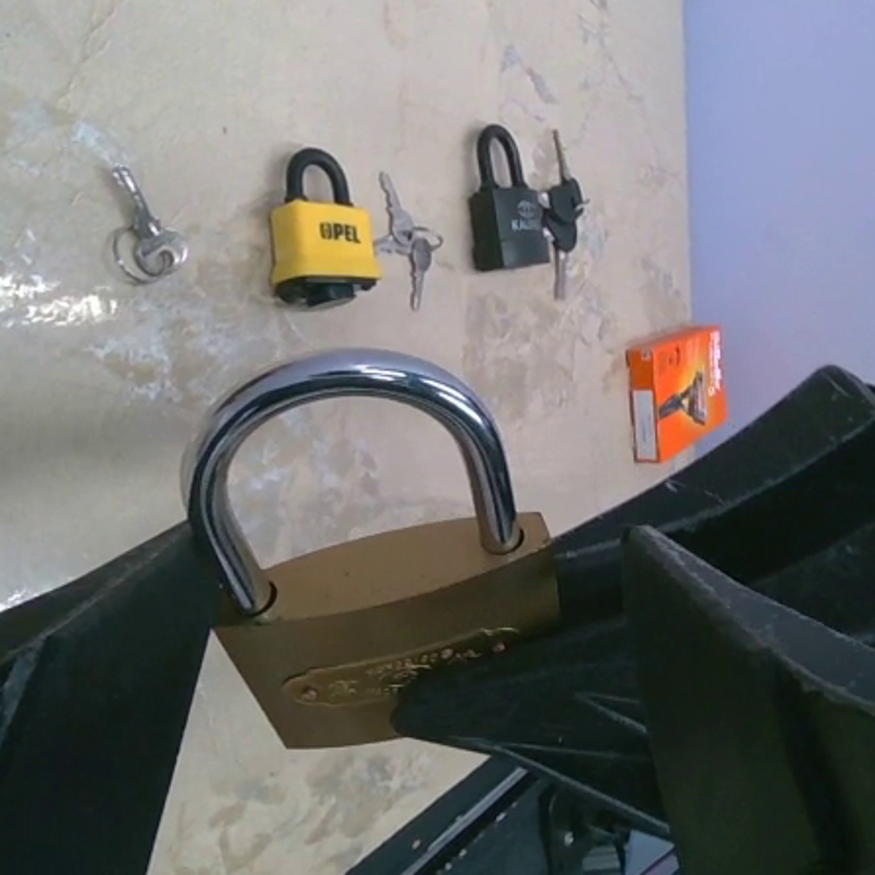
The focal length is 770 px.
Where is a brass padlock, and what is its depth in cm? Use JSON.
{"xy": [361, 615], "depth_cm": 14.3}
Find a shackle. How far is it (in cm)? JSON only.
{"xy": [354, 373], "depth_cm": 11.6}
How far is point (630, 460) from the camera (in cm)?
65.6
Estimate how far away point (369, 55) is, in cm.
39.3
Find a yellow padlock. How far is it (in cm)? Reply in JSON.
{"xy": [322, 238], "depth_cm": 33.3}
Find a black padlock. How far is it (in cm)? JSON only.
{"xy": [507, 216], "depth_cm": 45.5}
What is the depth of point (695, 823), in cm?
10.0
